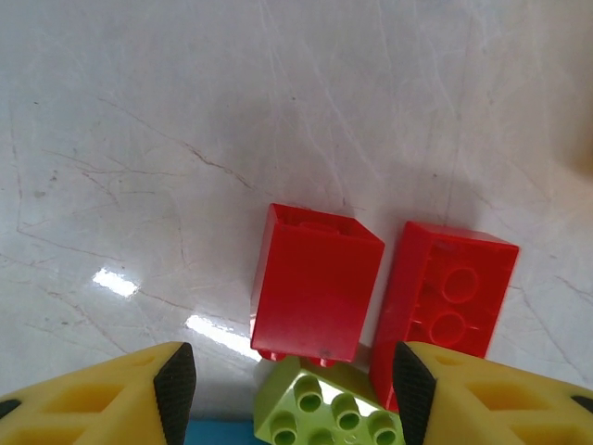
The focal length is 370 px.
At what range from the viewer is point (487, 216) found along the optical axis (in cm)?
13.6

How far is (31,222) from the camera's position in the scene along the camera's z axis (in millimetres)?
120

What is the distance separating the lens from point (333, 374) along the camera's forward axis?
0.130 metres

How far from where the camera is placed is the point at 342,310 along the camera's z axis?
4.12 inches

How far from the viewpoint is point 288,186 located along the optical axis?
4.95 inches

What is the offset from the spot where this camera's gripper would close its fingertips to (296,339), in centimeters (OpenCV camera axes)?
(0.1, -0.2, 1.3)

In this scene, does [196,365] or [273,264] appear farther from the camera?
[196,365]

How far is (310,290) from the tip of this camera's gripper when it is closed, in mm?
20

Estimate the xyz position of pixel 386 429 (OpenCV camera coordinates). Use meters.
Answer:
(0.033, 0.072, 0.126)

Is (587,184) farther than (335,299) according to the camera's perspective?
Yes

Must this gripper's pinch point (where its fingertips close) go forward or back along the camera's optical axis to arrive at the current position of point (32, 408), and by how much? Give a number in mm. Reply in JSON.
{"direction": "back", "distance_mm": 33}

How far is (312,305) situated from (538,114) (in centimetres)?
10.6

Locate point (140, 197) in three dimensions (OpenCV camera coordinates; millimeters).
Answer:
(-51, -9, 122)

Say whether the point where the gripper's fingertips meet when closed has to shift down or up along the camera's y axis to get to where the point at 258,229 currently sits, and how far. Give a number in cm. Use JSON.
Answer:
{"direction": "up", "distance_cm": 3.3}

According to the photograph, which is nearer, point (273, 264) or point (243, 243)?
point (273, 264)

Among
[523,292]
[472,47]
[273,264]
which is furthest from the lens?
[523,292]

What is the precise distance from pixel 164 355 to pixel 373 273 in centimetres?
5.8

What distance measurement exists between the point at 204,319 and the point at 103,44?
0.096m

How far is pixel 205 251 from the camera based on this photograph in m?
0.128

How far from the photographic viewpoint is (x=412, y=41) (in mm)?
119

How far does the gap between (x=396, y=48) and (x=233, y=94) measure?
0.181ft

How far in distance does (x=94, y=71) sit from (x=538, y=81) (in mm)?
148

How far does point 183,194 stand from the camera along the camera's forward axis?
123mm

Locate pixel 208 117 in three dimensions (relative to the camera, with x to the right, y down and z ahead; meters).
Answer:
(-0.027, -0.035, 0.118)

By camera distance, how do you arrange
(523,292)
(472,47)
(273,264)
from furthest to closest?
(523,292), (472,47), (273,264)

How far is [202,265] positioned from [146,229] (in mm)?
23

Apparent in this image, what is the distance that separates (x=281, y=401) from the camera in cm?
12.3
